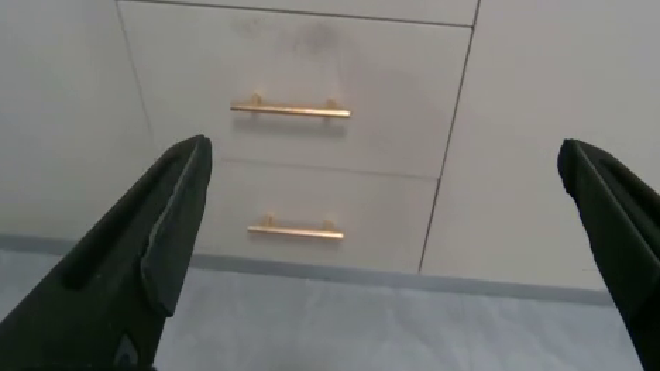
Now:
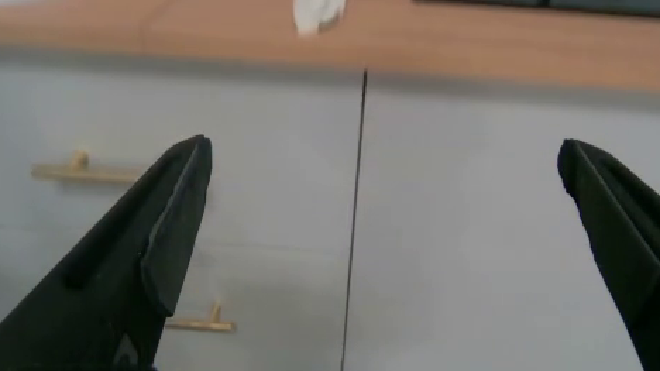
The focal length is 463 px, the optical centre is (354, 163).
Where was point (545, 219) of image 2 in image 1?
[646, 7]
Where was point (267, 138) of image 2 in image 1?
out of view
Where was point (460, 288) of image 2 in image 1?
[550, 108]
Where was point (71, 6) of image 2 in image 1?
out of view
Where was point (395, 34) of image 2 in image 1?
out of view
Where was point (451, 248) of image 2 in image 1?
[552, 50]
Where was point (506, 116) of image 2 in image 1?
out of view
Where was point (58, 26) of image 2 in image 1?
out of view
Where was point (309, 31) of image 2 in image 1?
out of view
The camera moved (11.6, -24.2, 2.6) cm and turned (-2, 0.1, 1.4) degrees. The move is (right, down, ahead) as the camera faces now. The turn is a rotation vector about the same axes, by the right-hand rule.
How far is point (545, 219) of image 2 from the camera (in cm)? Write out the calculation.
In image 1: (646, 7)
Lens distortion: small
With the camera's turn undone = (646, 7) rotated by (2, -0.1, -1.4) degrees = (644, -18)
Shift in y = -18 − 219 = -237 px
Pixels from centre = -18 − 163 = -181 px
Depth = (focal length × move down − pixels from centre × move ahead) / shift = (463 × (-24.2) − (-181) × 2.6) / (-237) = (-11204.6 − (-470.6)) / (-237) = -10734 / (-237) = 45.3 cm
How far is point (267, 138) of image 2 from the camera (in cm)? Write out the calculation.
In image 1: out of view, so can't triangulate
Depth by eye ≈ 38.6 cm
